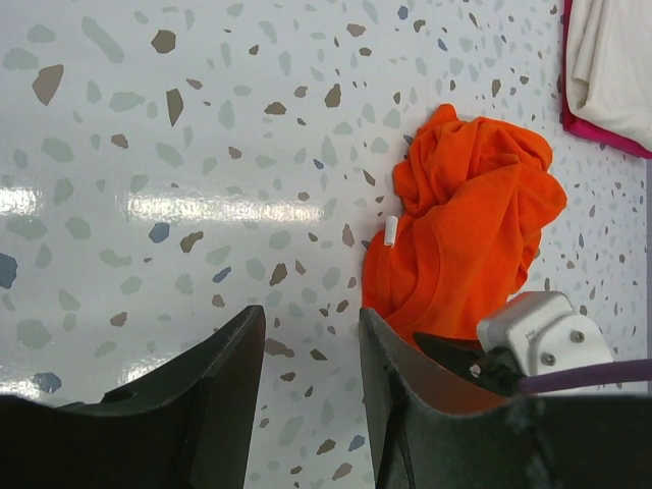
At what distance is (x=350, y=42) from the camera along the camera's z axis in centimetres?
35.9

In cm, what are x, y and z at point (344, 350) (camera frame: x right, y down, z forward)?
(1.1, 9.2, 35.4)

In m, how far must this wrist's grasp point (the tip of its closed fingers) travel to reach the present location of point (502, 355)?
0.099

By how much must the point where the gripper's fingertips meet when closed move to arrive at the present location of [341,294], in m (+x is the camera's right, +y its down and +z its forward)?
(0.016, 0.017, 0.204)

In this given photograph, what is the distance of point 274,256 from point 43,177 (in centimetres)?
16.1

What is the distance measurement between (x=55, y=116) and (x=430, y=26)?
353mm

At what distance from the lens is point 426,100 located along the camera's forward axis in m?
0.405

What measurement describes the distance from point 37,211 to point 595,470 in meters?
0.294

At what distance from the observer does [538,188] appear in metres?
0.397

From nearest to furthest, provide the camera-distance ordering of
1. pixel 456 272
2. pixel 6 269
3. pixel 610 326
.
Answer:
pixel 6 269 < pixel 456 272 < pixel 610 326

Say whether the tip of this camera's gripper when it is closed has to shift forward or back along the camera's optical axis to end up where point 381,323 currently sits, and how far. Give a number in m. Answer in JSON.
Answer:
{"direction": "back", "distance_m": 0.025}

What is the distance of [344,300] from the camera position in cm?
35.4

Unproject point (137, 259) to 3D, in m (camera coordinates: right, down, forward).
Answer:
(-0.133, 0.008, 0.269)

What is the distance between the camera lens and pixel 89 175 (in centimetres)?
25.5

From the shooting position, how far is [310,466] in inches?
13.21

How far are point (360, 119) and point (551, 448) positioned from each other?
35.7 centimetres

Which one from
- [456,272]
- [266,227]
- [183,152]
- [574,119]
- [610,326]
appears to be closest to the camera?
[183,152]

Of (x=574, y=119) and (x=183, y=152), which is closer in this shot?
(x=183, y=152)

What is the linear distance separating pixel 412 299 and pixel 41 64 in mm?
311

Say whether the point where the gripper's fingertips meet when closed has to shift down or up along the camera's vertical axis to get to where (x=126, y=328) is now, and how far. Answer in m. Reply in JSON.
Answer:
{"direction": "down", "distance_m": 0.030}

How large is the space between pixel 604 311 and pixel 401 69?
47.9 cm

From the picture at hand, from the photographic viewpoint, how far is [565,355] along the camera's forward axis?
18.0 cm

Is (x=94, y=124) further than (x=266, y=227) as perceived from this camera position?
No

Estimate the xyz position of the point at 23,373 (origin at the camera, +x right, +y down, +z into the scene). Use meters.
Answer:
(-0.186, 0.076, 0.237)

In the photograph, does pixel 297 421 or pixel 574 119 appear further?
pixel 574 119

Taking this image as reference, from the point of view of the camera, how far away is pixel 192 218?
0.942 feet

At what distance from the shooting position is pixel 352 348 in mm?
358
